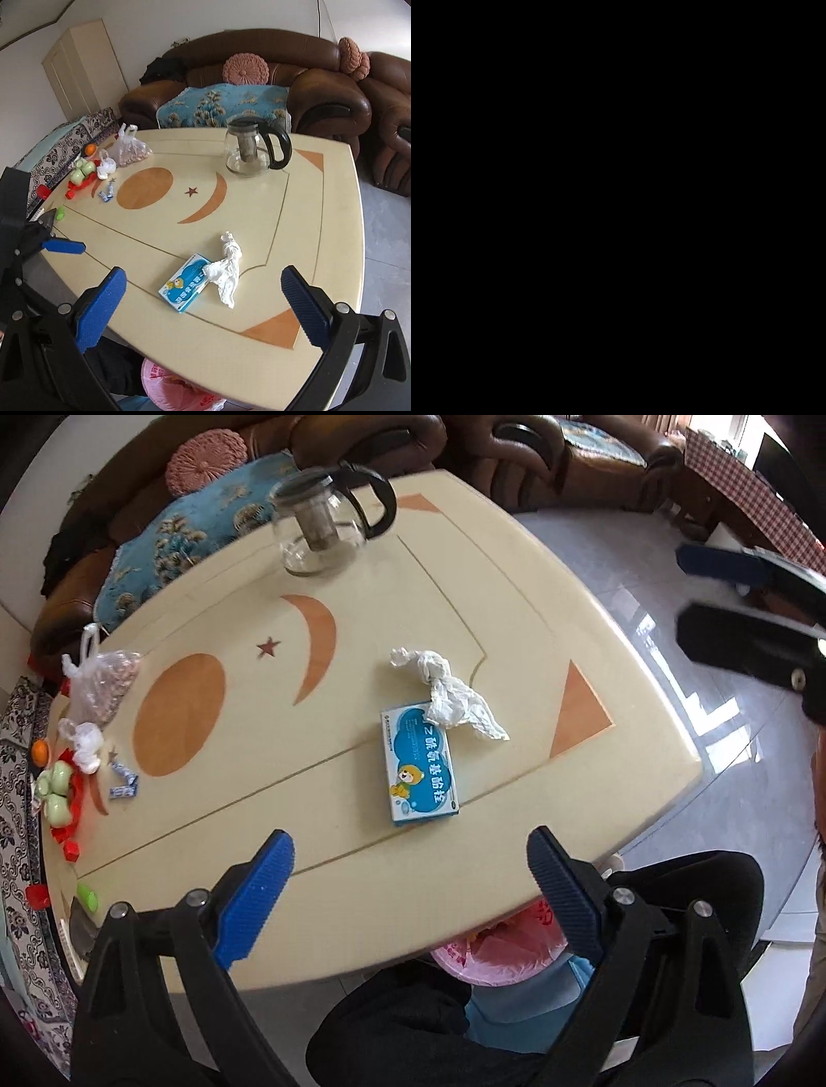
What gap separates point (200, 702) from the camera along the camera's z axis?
1.233ft

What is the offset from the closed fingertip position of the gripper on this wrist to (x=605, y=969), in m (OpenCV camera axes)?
(0.042, 0.013, -0.084)

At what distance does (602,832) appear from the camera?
28.6cm

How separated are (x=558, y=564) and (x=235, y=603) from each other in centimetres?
53.2

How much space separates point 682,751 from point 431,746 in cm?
33.0

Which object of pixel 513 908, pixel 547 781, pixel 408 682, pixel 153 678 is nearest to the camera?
pixel 513 908

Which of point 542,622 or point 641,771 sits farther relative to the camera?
point 542,622

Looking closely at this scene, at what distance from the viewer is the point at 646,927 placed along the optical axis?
5.4 cm

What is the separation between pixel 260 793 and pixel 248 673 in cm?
16.6

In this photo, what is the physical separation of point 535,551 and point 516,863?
1.513 feet

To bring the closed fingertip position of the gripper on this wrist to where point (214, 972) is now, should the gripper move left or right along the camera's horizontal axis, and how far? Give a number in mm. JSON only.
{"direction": "left", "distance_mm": 43}

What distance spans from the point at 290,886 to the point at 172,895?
193mm

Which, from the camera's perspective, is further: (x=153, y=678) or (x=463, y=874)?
(x=153, y=678)

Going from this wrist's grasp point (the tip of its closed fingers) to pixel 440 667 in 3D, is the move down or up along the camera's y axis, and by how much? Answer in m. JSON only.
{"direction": "up", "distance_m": 0.117}

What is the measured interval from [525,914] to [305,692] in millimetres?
596

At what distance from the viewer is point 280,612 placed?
0.41m

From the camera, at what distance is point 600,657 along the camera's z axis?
1.146 feet

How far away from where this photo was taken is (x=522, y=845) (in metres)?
0.29

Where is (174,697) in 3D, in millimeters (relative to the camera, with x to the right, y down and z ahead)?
(-371, -78, 387)

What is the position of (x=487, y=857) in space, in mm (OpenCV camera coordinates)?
(73, 107, 291)

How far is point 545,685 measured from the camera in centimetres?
34.2

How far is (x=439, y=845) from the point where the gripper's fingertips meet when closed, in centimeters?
18.0

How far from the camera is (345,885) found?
0.29 m

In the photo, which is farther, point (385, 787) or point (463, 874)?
point (385, 787)

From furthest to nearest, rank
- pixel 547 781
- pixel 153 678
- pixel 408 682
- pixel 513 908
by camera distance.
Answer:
pixel 153 678 > pixel 408 682 > pixel 547 781 > pixel 513 908

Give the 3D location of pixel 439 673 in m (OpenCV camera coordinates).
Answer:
(0.028, -0.077, 0.327)

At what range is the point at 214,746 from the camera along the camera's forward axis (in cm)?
35.2
